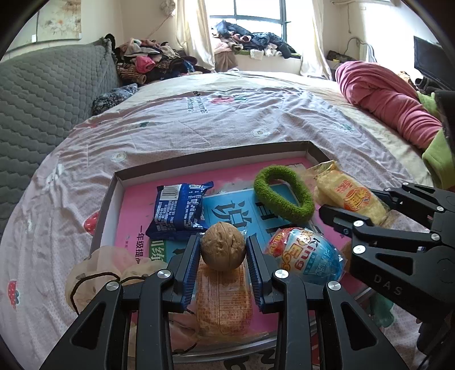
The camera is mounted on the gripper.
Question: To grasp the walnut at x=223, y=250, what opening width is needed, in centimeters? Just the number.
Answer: 3.3

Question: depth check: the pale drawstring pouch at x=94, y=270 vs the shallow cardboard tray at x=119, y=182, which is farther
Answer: shallow cardboard tray

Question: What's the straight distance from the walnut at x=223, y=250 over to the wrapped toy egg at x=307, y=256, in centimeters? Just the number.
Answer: 5.7

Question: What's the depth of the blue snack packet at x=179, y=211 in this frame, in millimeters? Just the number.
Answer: 175

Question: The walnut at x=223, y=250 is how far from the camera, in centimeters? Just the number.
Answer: 11.0

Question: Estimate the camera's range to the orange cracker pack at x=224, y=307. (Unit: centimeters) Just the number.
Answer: 10.2

